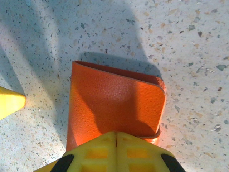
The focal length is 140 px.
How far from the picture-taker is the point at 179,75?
8.4cm

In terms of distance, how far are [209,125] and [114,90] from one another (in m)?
0.060

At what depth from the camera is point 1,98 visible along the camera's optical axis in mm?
139

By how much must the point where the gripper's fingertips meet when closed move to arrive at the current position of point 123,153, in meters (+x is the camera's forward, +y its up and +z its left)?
(-0.028, 0.004, -0.003)

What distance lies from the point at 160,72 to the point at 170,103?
0.021m

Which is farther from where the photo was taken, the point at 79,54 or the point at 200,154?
the point at 79,54

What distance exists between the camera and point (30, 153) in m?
0.178

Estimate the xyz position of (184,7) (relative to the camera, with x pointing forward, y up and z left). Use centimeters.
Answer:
(7.7, 4.4, -3.9)

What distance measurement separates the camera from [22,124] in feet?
0.576

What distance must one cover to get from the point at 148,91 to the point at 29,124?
0.156 m

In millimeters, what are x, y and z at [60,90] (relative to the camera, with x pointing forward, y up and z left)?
(134, -3, 52)

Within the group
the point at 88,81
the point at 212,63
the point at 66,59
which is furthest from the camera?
the point at 66,59

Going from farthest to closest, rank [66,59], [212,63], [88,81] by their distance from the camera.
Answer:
[66,59] → [88,81] → [212,63]

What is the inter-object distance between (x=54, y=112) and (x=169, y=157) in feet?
0.389

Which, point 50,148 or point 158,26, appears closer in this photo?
point 158,26

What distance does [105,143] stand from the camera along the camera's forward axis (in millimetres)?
74

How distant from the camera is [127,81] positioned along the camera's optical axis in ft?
0.280

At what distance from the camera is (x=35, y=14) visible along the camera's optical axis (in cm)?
13.3

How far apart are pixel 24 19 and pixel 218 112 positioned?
183 mm

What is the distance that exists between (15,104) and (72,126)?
8.7cm

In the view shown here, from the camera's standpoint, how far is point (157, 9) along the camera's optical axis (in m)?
0.084

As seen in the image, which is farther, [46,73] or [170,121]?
[46,73]

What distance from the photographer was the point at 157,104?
0.277 ft

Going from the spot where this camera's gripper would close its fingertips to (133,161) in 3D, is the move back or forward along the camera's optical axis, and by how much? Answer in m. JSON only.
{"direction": "back", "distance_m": 0.035}

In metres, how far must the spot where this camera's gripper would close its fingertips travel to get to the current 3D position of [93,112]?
0.025

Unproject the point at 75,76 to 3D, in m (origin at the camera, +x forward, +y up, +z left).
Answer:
(0.103, 0.008, 0.029)

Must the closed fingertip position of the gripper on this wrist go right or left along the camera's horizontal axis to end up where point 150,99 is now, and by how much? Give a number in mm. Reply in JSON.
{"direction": "right", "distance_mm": 20}
